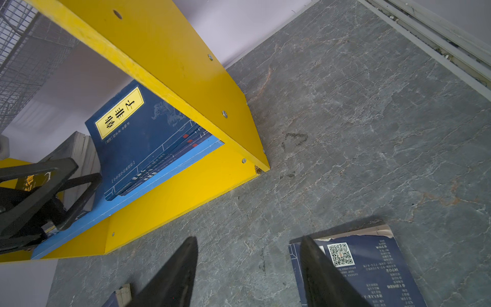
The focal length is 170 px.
Question: To drop the navy book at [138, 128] out of the shot soonest, which way should the camera pan, left or right?
Answer: right

Question: Suppose the navy book was the goal and the gripper had been traveling to the left as the camera sees it. Has it stopped short or overshot?
Answer: stopped short

